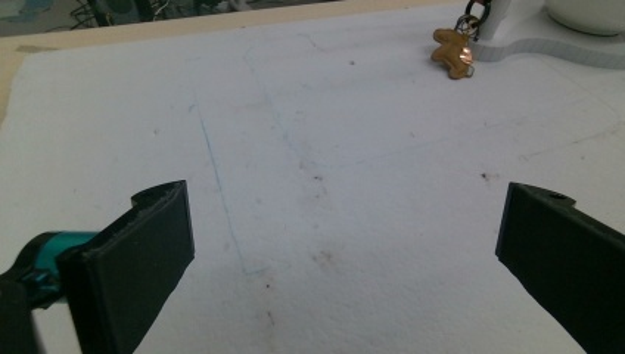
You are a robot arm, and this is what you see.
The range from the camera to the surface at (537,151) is 238 mm.
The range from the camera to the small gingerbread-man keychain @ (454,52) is 298 mm.
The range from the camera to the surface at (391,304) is 161 mm.
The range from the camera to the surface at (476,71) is 303 mm.
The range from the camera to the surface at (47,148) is 212 mm.
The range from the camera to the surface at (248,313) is 154 mm.
